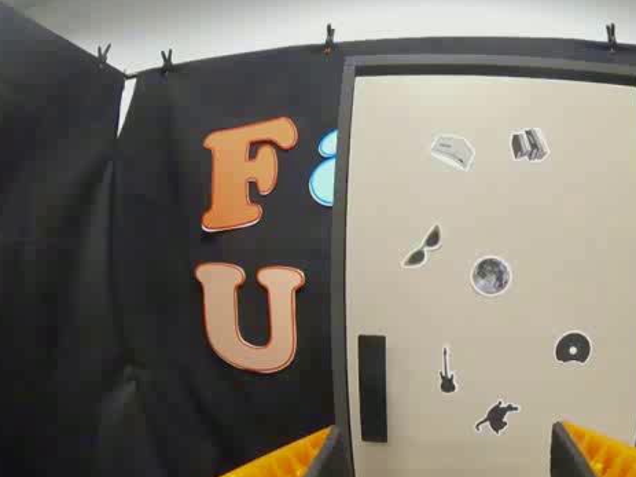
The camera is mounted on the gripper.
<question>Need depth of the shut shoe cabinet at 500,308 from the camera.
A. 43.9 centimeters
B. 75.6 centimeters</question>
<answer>A</answer>
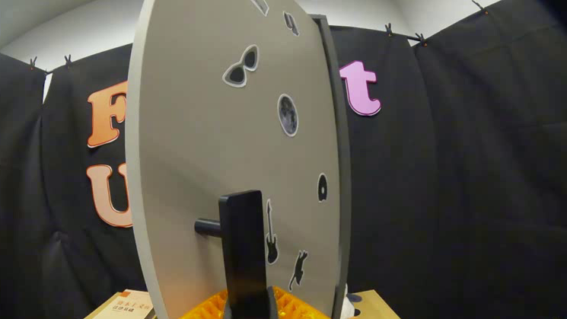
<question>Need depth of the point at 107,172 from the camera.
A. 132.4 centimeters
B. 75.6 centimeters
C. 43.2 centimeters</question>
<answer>B</answer>
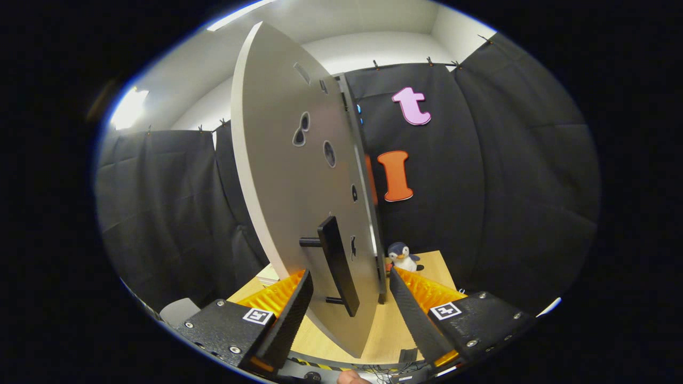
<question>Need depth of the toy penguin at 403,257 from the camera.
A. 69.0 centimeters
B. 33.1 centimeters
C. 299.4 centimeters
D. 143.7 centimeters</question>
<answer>A</answer>
